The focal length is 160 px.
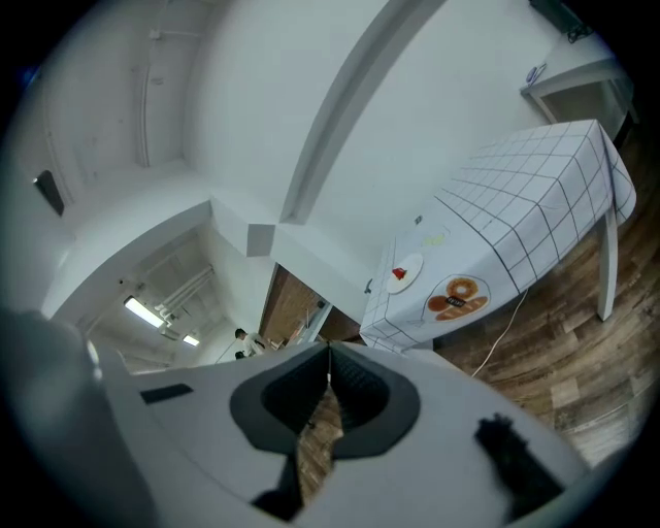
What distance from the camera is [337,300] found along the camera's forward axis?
3.999 ft

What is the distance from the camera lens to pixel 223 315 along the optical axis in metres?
4.188

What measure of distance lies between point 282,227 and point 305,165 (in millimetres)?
445

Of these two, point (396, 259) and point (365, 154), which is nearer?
point (396, 259)

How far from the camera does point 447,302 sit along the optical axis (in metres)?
0.257

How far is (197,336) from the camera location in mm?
3428

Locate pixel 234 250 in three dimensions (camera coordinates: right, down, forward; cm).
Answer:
(-116.4, -15.0, 170.9)

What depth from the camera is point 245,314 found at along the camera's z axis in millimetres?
2920

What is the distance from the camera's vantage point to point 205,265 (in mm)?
2430

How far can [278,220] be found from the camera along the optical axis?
1.055 meters

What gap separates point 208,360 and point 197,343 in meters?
0.582

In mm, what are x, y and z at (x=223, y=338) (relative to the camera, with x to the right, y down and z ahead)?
(-3177, 2252, 3803)

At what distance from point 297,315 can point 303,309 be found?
0.734ft

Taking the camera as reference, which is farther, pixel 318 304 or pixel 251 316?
pixel 251 316

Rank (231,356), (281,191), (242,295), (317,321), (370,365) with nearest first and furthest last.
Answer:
1. (370,365)
2. (281,191)
3. (317,321)
4. (242,295)
5. (231,356)

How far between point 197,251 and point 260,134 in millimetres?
2507

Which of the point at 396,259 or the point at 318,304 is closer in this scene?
the point at 396,259

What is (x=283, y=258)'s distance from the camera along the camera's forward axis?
48.36 inches

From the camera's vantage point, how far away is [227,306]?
3.441 meters

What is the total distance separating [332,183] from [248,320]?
3380mm

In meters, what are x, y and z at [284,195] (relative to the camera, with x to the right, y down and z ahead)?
(-0.294, -0.421, 0.913)

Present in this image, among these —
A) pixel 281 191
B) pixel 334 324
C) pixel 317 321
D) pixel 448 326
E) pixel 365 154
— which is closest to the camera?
pixel 448 326

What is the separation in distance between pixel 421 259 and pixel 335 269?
2.257 feet
